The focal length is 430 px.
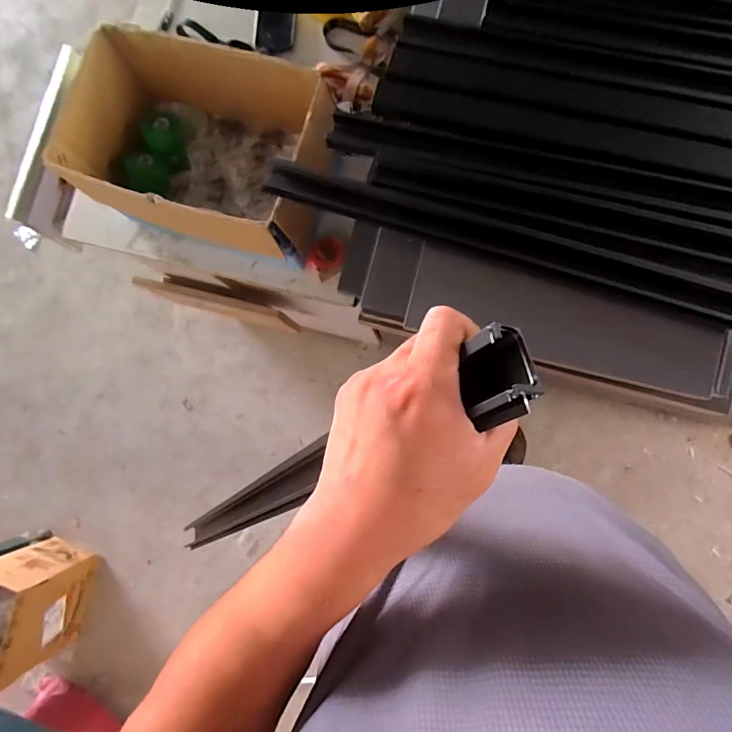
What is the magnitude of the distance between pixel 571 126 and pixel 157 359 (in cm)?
139.8

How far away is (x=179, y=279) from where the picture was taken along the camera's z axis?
974 millimetres

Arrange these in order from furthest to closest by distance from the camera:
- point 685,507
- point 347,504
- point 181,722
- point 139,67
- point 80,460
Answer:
1. point 80,460
2. point 685,507
3. point 139,67
4. point 181,722
5. point 347,504

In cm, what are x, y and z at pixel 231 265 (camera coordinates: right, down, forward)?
(-24.1, -17.8, 77.4)

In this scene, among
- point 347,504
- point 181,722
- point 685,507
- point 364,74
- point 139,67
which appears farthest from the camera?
point 685,507

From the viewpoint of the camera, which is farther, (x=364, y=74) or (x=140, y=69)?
(x=364, y=74)

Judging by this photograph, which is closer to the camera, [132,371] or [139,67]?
[139,67]

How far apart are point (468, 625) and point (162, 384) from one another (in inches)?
57.43

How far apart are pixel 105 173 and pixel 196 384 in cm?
88.7

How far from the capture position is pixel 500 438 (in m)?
0.23

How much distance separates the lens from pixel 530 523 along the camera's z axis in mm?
303

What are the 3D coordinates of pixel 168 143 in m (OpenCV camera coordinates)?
(-0.333, -0.376, 0.732)

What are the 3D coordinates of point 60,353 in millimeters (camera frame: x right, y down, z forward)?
(-1113, -46, 1581)

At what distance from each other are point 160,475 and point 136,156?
3.573 ft

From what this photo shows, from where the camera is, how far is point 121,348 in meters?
1.52

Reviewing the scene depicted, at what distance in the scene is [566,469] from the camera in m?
1.40

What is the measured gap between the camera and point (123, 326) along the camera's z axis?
60.32 inches

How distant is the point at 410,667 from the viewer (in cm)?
23.5

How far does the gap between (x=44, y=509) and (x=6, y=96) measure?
1.58 meters

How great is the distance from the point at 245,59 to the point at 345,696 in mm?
748

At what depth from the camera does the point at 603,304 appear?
1.826 ft

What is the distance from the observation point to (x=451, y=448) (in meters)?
0.21

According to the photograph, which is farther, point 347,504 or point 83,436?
point 83,436
